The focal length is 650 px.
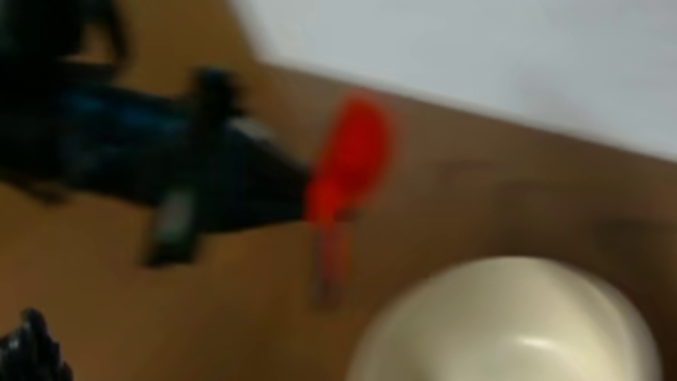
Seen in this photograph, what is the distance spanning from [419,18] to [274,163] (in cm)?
47.6

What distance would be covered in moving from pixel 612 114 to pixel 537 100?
0.09 meters

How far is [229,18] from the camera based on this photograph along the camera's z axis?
1.06 m

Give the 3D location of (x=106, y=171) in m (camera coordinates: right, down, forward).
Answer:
(-0.106, -0.009, 0.299)

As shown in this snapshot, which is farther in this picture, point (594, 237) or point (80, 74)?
point (594, 237)

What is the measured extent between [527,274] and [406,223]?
246 millimetres

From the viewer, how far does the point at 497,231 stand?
0.61 meters

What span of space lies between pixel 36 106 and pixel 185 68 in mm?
778

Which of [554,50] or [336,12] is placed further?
[336,12]

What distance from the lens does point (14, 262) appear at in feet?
3.05

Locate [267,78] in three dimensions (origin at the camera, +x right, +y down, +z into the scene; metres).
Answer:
(-0.121, -0.192, 1.088)

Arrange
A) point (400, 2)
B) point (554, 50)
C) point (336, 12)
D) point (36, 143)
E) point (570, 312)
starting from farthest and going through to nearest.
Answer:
point (336, 12) > point (400, 2) > point (554, 50) > point (570, 312) > point (36, 143)

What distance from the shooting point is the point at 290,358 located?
595 millimetres

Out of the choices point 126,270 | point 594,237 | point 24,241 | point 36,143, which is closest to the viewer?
point 36,143

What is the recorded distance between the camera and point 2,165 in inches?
11.67

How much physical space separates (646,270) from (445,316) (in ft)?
0.60

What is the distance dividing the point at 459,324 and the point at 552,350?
63 mm

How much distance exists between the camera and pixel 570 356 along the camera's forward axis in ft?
1.40

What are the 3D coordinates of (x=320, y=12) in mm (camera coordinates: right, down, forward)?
(-25, -252, 895)

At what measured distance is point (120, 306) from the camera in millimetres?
755

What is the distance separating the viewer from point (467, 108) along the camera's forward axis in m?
0.78

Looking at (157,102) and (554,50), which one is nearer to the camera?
(157,102)

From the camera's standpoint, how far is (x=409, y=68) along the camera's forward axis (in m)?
0.81
